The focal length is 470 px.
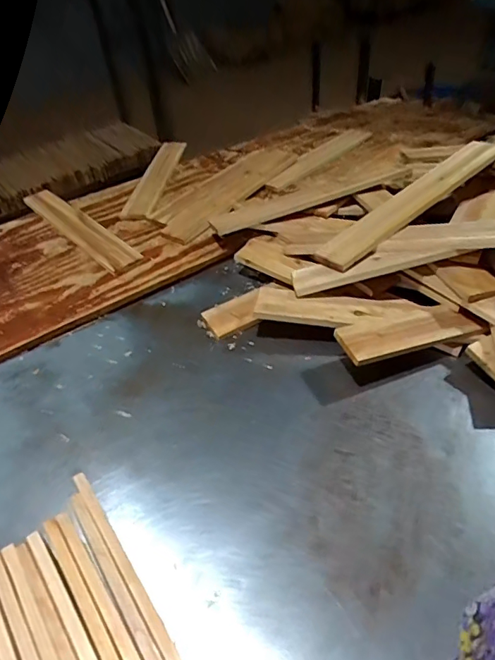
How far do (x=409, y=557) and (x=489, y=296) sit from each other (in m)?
0.45

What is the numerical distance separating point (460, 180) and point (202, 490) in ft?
2.38

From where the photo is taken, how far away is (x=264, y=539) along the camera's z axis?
2.032ft

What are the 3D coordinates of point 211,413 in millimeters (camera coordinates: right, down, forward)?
(-58, 135, 768)

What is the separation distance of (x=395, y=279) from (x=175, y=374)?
1.446 ft

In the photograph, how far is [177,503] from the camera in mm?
667

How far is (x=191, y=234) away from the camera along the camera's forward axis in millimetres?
1130

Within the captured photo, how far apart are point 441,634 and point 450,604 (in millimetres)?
35

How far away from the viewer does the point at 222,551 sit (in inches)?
24.15

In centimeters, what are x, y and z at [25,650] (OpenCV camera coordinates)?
(-21.9, 31.7, 46.8)

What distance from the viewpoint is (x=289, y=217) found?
3.568 feet

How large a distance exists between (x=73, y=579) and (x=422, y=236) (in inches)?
30.03

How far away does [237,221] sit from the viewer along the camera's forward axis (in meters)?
1.11

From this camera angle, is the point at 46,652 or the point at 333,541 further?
the point at 333,541

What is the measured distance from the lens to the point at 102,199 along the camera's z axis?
1.26 m

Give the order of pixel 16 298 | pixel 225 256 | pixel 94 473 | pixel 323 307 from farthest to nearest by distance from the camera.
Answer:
1. pixel 225 256
2. pixel 16 298
3. pixel 323 307
4. pixel 94 473

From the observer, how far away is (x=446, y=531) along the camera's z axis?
608mm

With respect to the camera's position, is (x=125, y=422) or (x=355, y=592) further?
(x=125, y=422)

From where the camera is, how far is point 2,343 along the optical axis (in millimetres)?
890

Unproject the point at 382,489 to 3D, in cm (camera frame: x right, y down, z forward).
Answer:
(18.8, 22.1, 65.9)

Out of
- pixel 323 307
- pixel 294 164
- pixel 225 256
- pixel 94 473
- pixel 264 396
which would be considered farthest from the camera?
pixel 294 164

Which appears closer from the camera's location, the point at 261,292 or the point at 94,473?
the point at 94,473

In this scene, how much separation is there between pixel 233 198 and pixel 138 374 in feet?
1.92
